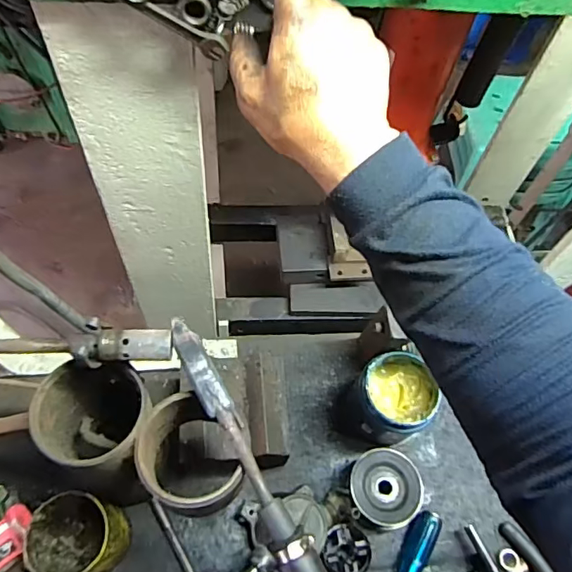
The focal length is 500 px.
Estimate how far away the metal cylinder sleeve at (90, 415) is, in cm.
45.6
